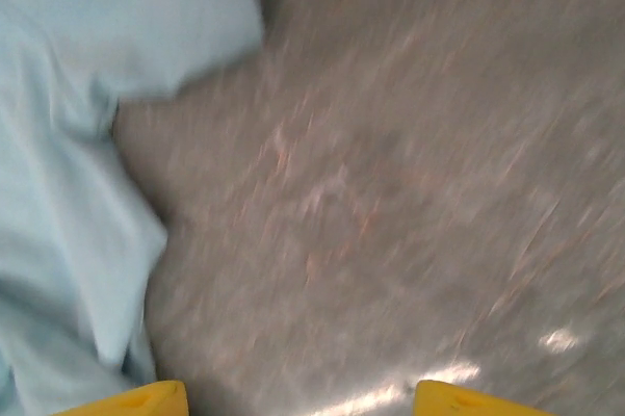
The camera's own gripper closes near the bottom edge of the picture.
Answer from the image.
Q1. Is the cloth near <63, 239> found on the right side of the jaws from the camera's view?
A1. Nope.

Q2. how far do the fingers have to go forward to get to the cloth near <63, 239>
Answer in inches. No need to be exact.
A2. 4 inches.

